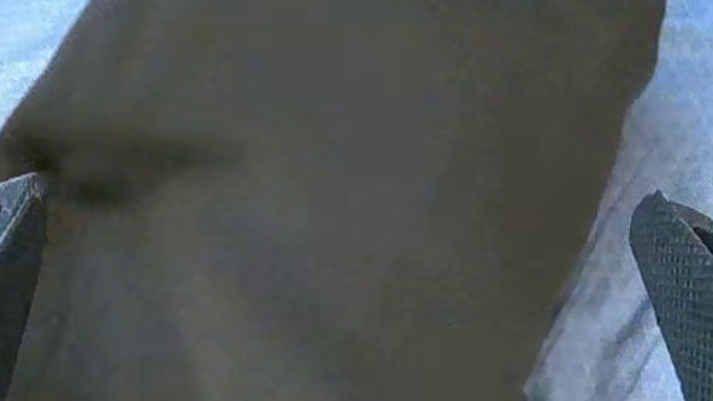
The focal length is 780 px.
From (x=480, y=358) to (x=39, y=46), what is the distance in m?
0.363

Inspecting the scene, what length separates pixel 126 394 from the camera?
0.266 metres

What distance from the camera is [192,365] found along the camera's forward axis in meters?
0.264

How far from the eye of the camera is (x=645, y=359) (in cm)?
32.9

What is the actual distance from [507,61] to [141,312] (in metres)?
0.154

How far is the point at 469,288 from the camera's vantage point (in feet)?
0.891

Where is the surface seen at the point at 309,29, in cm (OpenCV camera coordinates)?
(-1.7, -5.9, 26.9)

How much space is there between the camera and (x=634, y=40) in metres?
0.283

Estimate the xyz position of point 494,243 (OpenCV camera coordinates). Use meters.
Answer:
(0.047, 0.015, 0.273)

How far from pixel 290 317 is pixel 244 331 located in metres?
0.016

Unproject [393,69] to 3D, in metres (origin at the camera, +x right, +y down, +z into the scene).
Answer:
(0.012, -0.045, 0.268)

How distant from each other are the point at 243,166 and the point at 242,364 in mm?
68

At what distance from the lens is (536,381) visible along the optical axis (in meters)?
0.343

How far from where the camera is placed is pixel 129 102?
0.266 metres

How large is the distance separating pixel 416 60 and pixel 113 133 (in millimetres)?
108

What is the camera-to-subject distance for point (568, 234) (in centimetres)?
28.3

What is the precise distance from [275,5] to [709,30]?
0.633 ft

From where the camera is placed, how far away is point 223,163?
266 mm
